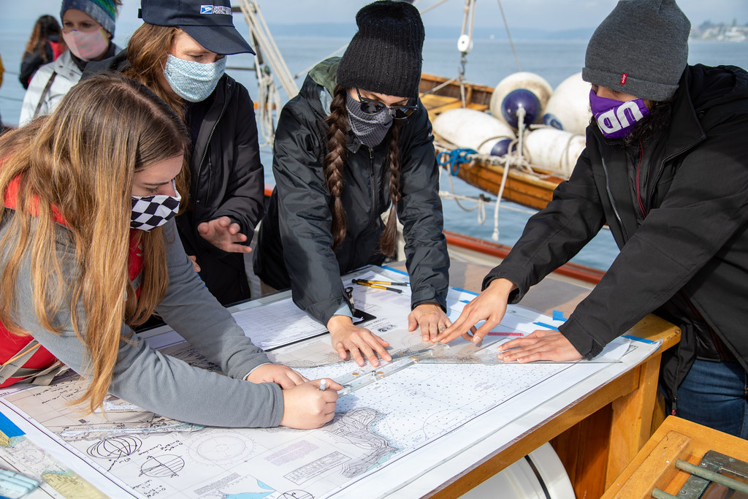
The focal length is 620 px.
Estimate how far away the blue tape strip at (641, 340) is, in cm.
144.5
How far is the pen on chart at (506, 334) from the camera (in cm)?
152.4
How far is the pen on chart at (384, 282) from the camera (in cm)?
185.8
